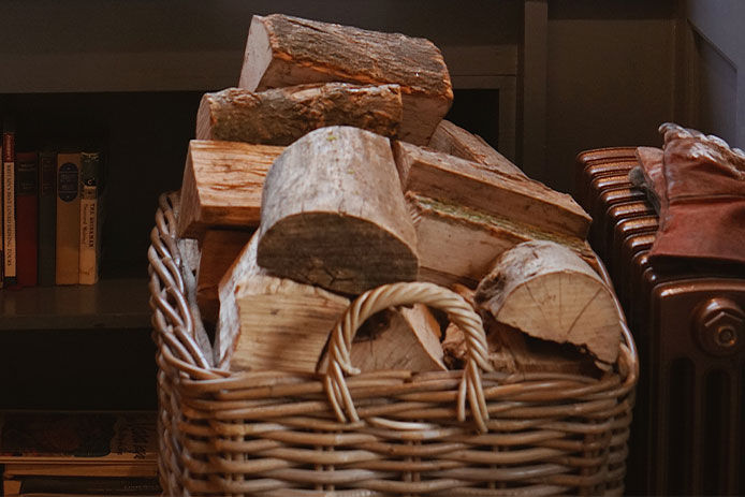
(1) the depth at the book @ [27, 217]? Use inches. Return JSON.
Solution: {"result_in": 92}
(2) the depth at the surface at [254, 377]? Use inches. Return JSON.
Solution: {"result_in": 62}
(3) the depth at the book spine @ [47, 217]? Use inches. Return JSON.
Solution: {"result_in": 93}
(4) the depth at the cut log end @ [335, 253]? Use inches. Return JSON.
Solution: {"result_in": 62}
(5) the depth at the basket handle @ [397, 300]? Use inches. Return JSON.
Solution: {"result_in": 62}
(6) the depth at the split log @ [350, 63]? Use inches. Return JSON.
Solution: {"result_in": 79}
